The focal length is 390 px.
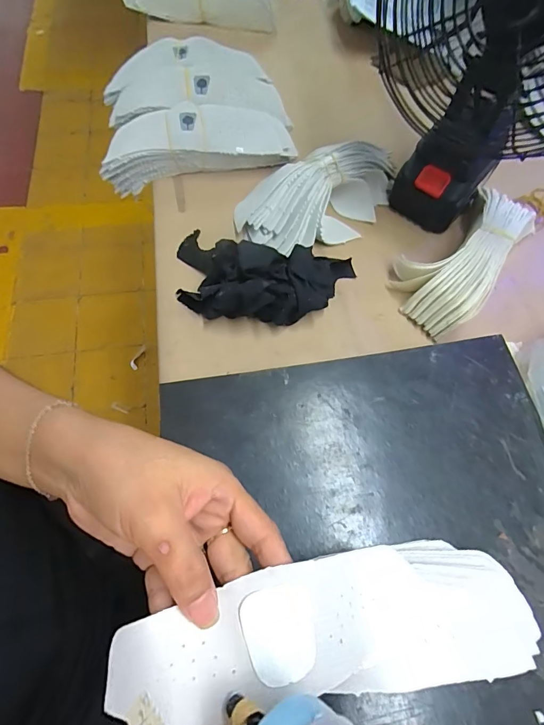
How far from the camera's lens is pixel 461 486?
11.68 inches

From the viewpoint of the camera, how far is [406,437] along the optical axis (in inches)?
12.23

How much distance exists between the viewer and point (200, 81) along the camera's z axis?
43.3 cm

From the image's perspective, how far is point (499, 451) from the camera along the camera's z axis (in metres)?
0.309

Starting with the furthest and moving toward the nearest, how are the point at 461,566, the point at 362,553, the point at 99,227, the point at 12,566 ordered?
the point at 99,227 > the point at 12,566 > the point at 461,566 > the point at 362,553

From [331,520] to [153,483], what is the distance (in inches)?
5.76

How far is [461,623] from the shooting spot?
0.229 meters

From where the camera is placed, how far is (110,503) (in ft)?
0.603

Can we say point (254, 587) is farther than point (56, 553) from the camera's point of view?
No

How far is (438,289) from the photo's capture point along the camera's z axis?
357mm

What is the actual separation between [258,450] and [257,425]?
2.0cm

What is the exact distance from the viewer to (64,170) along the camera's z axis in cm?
138.6

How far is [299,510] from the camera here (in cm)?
28.2

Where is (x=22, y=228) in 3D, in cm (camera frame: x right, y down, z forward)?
(-83.5, -44.7, 130.5)

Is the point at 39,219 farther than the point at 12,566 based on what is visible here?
Yes

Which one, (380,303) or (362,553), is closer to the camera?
(362,553)

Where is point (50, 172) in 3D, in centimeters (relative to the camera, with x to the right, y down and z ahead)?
(-78.5, -67.3, 138.3)

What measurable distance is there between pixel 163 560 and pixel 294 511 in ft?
0.409

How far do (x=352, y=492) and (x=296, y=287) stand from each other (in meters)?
0.178

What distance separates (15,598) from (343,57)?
0.755 metres

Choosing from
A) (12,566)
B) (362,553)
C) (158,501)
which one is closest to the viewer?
(158,501)

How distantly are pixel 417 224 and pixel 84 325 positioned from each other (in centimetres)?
108.0

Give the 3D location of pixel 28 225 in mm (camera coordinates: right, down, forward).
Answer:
(-819, -461, 1314)
